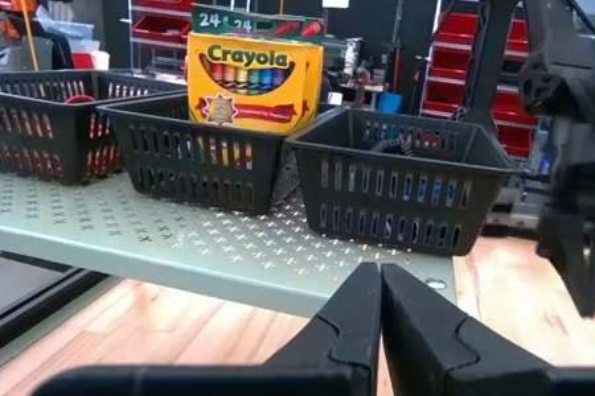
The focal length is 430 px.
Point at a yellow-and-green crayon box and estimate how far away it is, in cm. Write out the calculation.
Position in the image: (254, 75)
Opposite edges: (188, 77), (319, 91)
Apparent size = √((319 - 188)² + (91 - 77)²) = 132 px
Physical size ≈ 8.5 cm
Distance from the camera = focal length · physical size / apparent size = 430 · 8.5 / 132 = 27.7 cm
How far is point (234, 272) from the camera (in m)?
0.190
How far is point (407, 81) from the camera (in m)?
3.819
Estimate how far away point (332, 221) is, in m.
0.225
